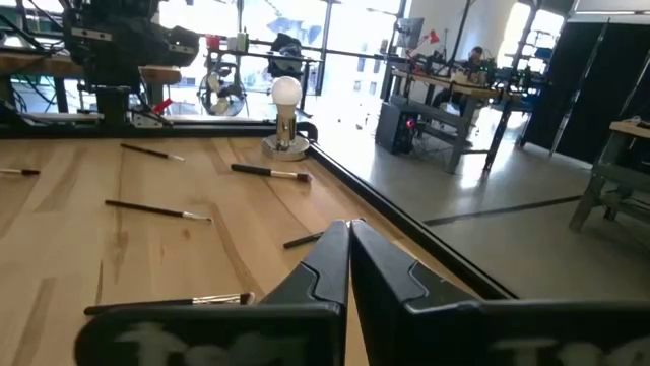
Prompt: which is deeper point <378, 134> or point <199, 181>
Response: Point <378, 134>

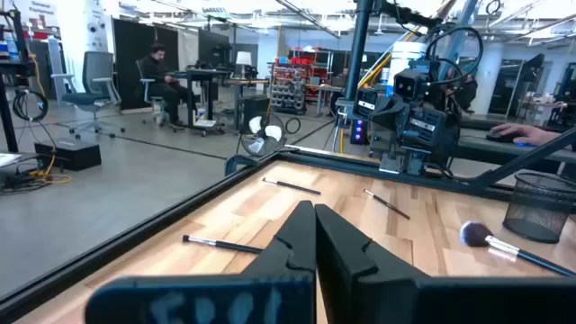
Prompt: which is deeper point <229, 152> or point <241, 157>
Response: Point <229, 152>

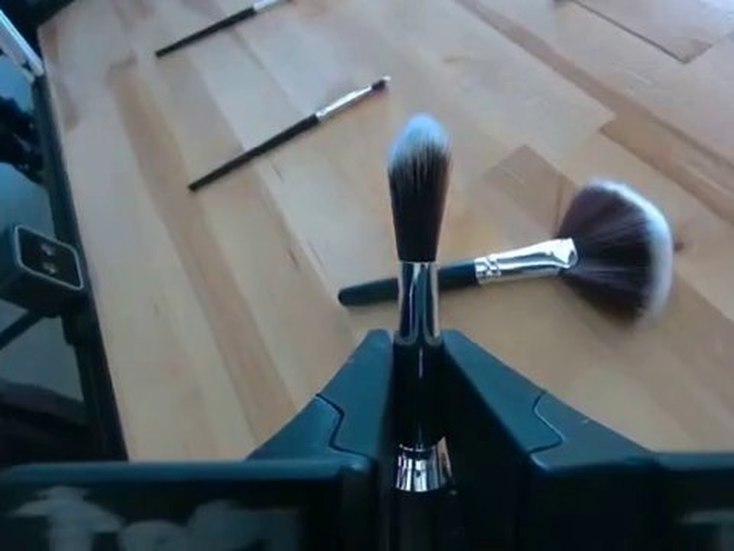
Prompt: which is deeper point <569, 305> or point <379, 238>
Response: Point <379, 238>

